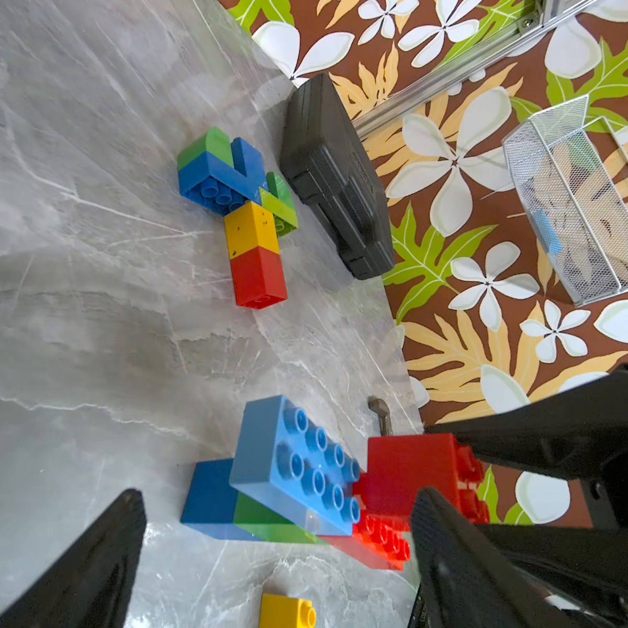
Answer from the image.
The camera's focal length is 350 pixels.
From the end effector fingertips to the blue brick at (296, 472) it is 3.8 cm.
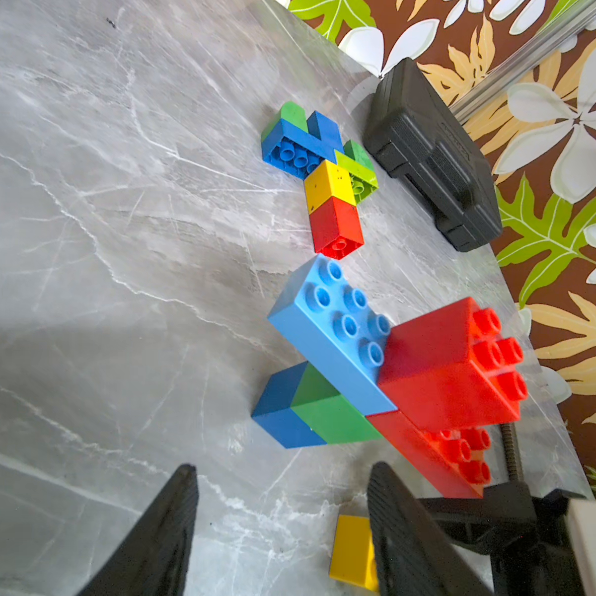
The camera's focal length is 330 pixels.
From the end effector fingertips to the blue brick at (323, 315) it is 5.8 cm.
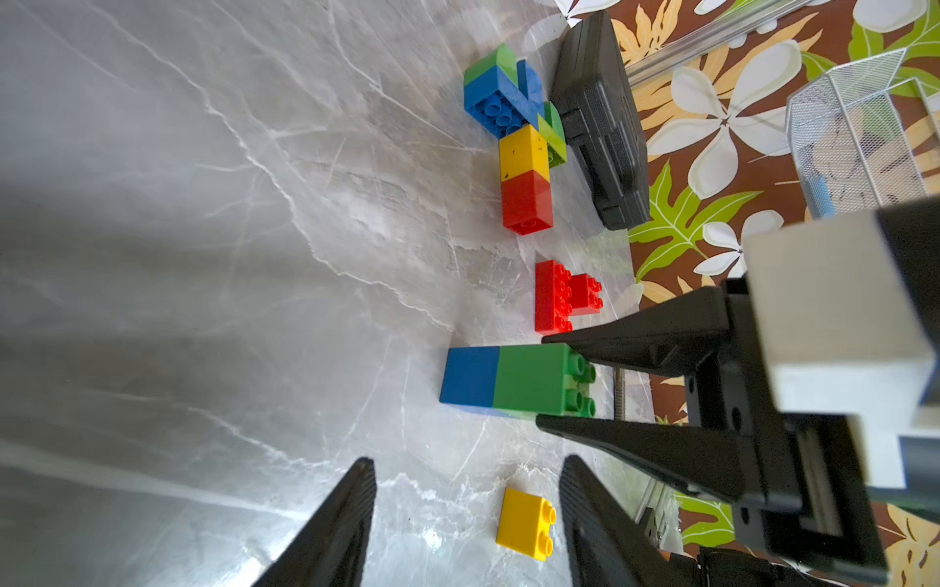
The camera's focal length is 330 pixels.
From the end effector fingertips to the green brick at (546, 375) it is 7.4 cm.
